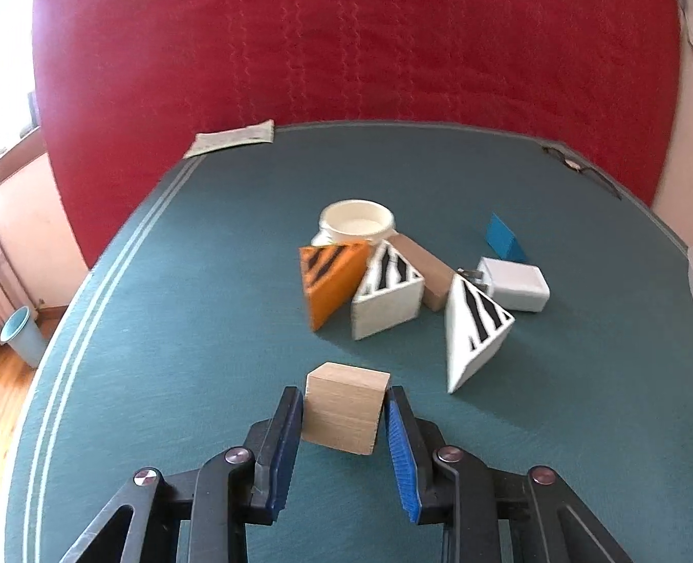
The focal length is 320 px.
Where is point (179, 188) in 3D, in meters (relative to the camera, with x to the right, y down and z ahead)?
(-0.209, -0.123, 0.350)

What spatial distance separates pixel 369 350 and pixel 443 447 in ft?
0.297

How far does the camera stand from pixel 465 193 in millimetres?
312

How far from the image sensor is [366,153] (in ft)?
1.304

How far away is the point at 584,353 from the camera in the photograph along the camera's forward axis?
0.520 feet

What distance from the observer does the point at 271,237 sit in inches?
9.86

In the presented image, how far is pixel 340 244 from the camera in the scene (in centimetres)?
18.8

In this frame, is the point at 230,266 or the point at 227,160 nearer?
the point at 230,266

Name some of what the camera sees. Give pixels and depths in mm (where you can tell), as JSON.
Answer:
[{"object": "cream round lid", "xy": [358, 220], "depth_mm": 230}, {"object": "brown block", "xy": [429, 271]}, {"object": "paper sheet", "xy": [232, 138], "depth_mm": 472}, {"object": "green table", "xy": [191, 342], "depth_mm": 173}, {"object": "white striped wedge", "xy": [386, 294], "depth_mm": 159}, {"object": "blue bin", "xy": [19, 335]}]

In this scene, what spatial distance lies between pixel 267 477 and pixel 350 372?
0.060 meters

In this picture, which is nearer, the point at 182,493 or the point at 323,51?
the point at 182,493

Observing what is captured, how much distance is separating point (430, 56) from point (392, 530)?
66.5cm

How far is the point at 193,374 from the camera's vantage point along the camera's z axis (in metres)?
0.156

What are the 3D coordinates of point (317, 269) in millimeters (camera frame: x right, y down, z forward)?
(-16, -6, 172)

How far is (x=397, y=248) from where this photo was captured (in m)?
0.209

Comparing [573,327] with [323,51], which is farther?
[323,51]

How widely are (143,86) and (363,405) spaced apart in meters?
0.690

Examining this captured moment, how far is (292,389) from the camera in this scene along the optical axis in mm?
116
